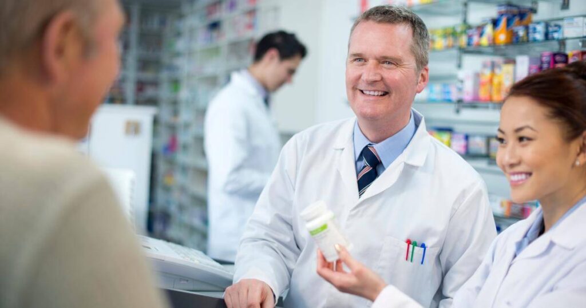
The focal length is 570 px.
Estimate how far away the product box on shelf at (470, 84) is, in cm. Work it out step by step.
Edge pixels: (471, 70), (470, 102)
Physical span ≈ 17.6 cm
Span in the image = √((471 − 470)² + (102 − 70)²) = 32 px
Depth = focal length × physical span ÷ span in the image = 570 × 17.6 ÷ 32 = 313.5 cm
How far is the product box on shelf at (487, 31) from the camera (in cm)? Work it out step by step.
Edge pixels: (490, 20), (488, 45)
Physical span ≈ 13.9 cm
Span in the image = √((490 − 488)² + (45 − 20)²) = 25 px
Depth = focal length × physical span ÷ span in the image = 570 × 13.9 ÷ 25 = 316.9 cm
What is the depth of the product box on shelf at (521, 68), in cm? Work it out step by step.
Edge pixels: (522, 55), (521, 79)
Physical span ≈ 12.1 cm
Span in the image = √((522 − 521)² + (79 − 55)²) = 24 px
Depth = focal length × physical span ÷ span in the image = 570 × 12.1 ÷ 24 = 287.4 cm
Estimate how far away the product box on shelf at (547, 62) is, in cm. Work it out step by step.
Edge pixels: (546, 51), (546, 69)
Physical span ≈ 8.3 cm
Span in the image = 69 − 51 = 18 px
Depth = focal length × physical span ÷ span in the image = 570 × 8.3 ÷ 18 = 262.8 cm
